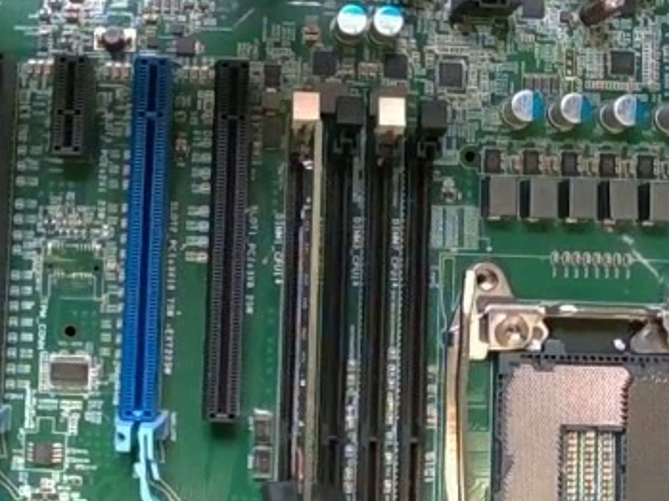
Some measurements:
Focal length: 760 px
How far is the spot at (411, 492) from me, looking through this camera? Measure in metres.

Estimated at 0.199 metres.

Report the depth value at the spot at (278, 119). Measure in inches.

7.8 inches, roughly.

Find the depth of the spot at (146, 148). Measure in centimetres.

18.5 centimetres or so.

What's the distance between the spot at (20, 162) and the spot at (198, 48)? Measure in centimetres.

Estimated: 5.6 centimetres.

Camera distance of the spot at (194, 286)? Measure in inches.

7.7 inches or so.

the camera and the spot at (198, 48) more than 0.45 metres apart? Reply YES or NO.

NO

